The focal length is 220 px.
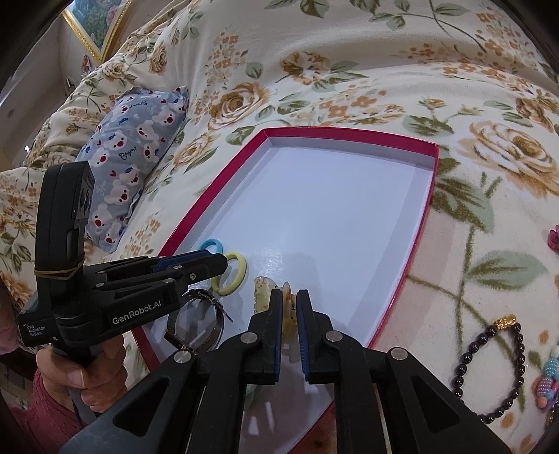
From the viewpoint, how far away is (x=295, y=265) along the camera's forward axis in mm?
165

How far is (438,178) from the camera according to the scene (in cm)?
15.1

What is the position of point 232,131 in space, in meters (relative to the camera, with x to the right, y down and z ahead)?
(-0.108, -0.229, 0.406)

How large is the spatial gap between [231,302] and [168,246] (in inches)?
4.07

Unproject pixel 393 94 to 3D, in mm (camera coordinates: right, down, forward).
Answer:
(162, -212, 232)

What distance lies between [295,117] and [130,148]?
0.466 m

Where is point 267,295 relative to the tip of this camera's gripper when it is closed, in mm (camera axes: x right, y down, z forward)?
(-12, -1, 4)

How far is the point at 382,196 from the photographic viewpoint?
0.540ft

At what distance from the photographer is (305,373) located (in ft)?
0.217

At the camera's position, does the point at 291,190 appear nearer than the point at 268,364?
No

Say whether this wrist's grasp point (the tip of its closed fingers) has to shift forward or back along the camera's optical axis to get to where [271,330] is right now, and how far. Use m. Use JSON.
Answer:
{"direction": "back", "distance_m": 0.042}

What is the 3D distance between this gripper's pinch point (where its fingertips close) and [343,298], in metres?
0.040

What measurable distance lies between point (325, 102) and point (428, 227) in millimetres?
277

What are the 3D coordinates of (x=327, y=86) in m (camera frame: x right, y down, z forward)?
(0.081, -0.284, 0.321)

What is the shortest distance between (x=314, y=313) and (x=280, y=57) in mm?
477

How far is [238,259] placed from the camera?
0.187 metres

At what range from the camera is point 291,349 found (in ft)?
0.426

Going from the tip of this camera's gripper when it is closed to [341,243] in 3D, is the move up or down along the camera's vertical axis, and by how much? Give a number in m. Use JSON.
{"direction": "up", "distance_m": 0.033}

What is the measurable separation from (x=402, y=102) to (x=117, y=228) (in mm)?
664

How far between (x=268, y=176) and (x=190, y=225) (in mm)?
104

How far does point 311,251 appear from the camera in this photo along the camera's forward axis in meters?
0.166

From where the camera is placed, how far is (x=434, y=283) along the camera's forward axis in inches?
4.48

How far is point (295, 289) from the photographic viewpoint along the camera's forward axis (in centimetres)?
15.4

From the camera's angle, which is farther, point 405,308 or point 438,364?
point 405,308

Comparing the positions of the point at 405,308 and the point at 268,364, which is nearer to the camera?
the point at 268,364

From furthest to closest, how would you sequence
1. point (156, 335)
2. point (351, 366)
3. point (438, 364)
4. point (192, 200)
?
point (192, 200), point (156, 335), point (438, 364), point (351, 366)

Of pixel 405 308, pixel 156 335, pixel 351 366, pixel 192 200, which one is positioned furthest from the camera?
pixel 192 200
